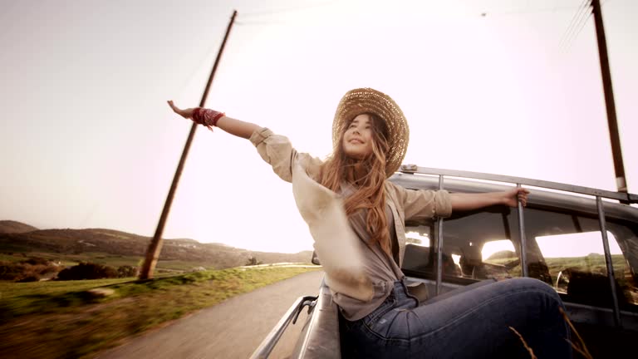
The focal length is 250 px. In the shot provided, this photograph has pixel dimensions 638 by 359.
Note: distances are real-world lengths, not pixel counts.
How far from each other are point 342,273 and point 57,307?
595cm

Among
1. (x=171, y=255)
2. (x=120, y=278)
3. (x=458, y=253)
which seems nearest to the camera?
(x=458, y=253)

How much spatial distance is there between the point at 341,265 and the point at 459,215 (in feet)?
4.75

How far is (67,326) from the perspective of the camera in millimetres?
3840

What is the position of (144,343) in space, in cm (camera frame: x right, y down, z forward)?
(-255, 241, 367)

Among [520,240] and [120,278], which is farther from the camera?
[120,278]

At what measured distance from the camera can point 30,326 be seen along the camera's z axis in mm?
3703

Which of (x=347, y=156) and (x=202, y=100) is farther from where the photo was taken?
(x=202, y=100)

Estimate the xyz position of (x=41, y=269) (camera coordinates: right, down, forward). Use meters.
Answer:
(-11.79, 3.82, 10.61)

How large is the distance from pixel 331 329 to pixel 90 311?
18.9 ft

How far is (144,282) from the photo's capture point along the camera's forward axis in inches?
260

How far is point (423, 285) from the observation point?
5.10 ft

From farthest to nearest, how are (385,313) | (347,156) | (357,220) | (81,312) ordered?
(81,312) → (347,156) → (357,220) → (385,313)

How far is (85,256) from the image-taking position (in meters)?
14.0

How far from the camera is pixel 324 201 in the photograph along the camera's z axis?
129 cm

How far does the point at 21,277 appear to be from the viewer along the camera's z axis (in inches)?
367

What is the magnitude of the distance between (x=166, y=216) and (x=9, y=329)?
13.2 ft

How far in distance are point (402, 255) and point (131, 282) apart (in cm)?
774

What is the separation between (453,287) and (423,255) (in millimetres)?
330

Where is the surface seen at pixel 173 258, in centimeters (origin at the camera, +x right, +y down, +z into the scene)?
(-947, 510, 1625)

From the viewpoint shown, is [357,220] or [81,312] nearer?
[357,220]

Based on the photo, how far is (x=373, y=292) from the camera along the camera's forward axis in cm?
117

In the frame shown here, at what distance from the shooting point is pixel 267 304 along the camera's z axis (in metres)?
6.52
